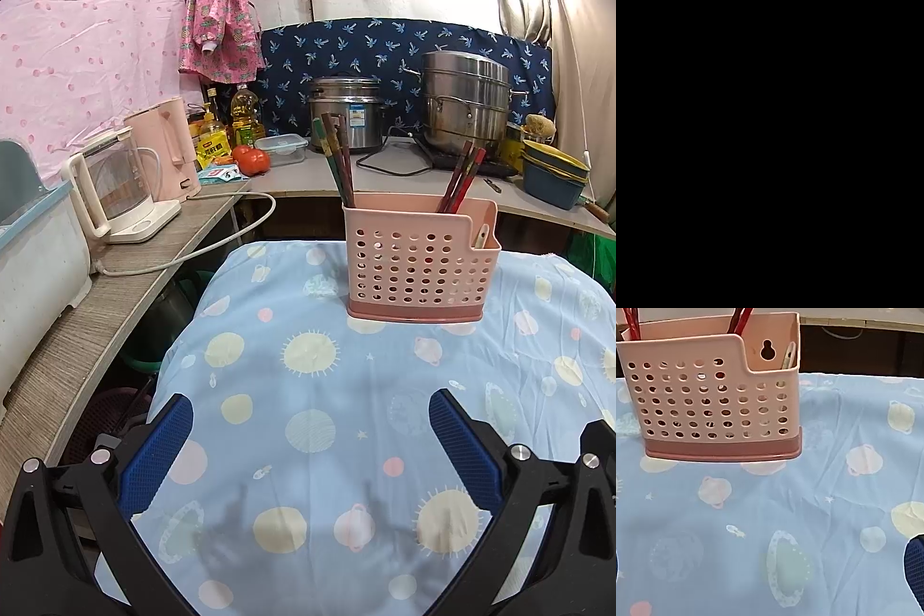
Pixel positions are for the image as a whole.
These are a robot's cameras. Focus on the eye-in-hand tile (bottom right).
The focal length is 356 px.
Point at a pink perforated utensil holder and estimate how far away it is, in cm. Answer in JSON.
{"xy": [710, 396], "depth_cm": 34.8}
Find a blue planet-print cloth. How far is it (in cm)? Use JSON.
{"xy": [816, 517], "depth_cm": 32.4}
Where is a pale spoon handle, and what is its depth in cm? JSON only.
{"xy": [789, 355], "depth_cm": 36.9}
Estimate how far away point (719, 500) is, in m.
0.351
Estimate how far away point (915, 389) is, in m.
0.465
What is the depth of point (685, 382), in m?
0.341
